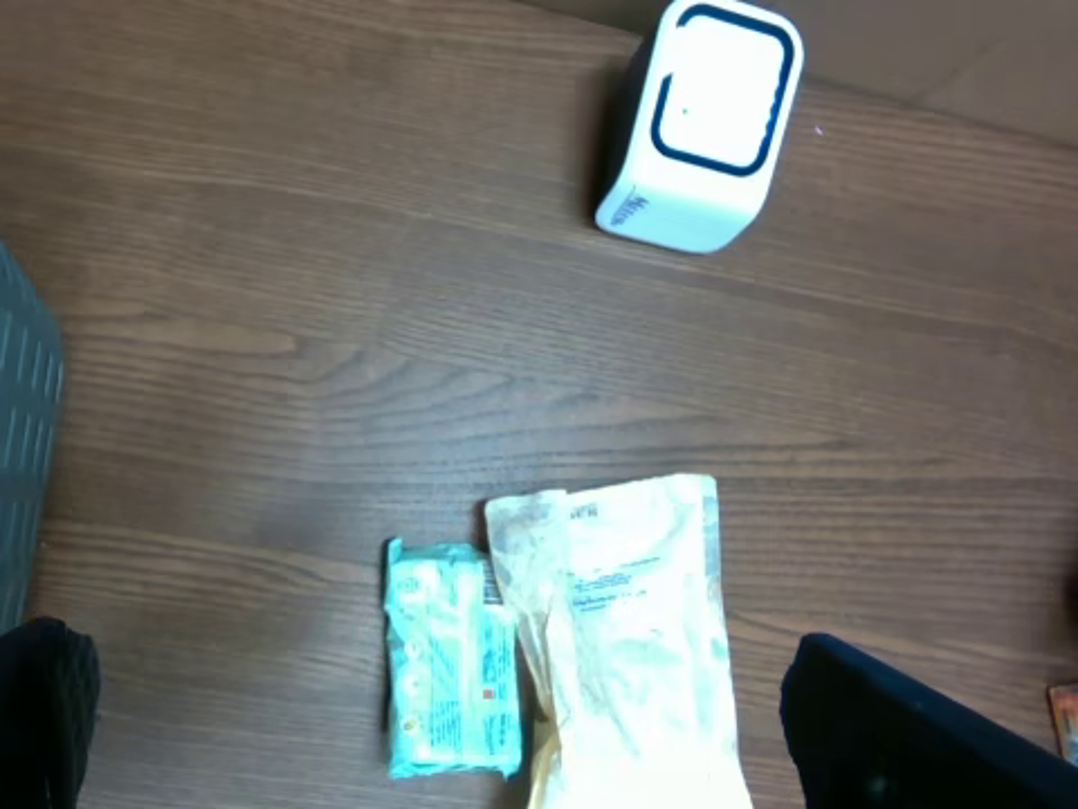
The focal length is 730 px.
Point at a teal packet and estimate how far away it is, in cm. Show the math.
Position in the image: (454, 711)
Edges: (388, 660), (512, 656)
Span in pixels = √((512 − 388)² + (660 − 656)²) = 124 px
True span ≈ 6.7 cm
Depth = focal length × true span / span in pixels = 730 × 6.7 / 124 = 39.4 cm
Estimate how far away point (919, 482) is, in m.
0.486
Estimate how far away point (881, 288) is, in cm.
50.3
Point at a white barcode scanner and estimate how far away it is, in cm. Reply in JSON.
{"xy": [713, 75], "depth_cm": 41.4}
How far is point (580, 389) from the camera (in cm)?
45.6
